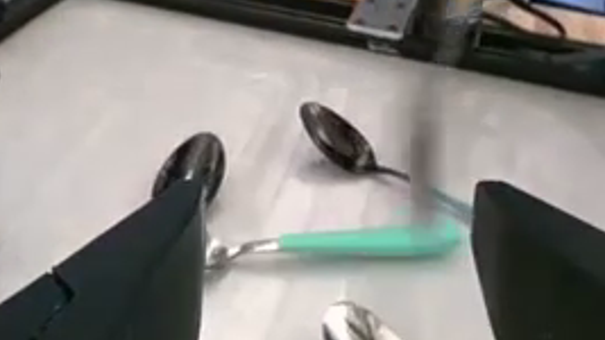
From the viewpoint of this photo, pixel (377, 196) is 48 centimetres away.
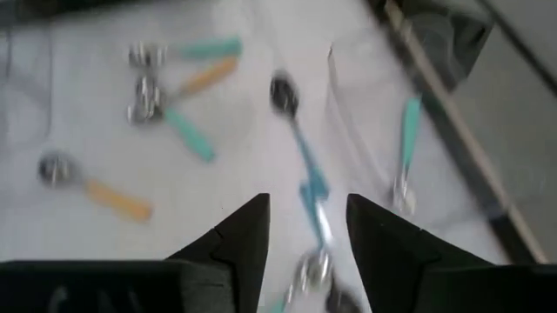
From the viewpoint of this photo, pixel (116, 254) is 37 centimetres away.
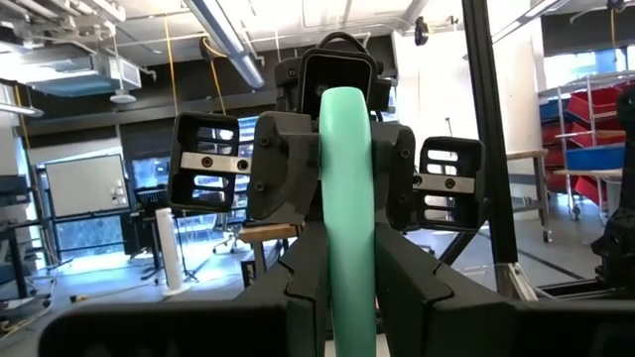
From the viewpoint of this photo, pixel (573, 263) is 283 centimetres away.
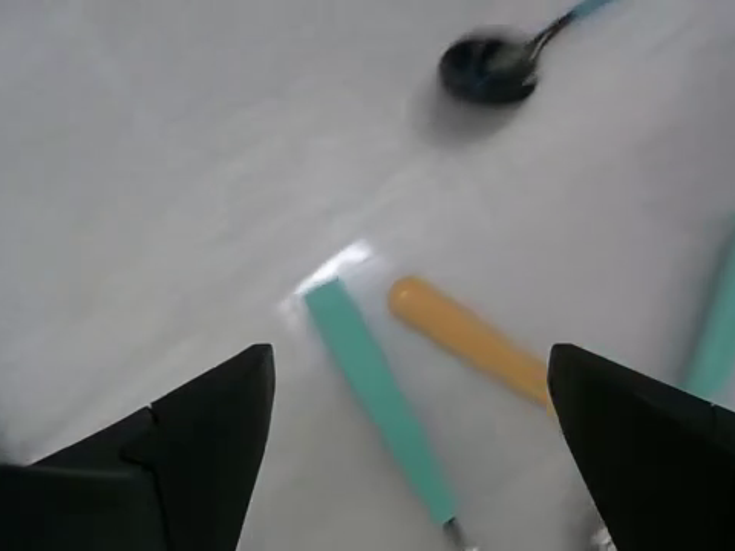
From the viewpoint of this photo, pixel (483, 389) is 22 centimetres away.
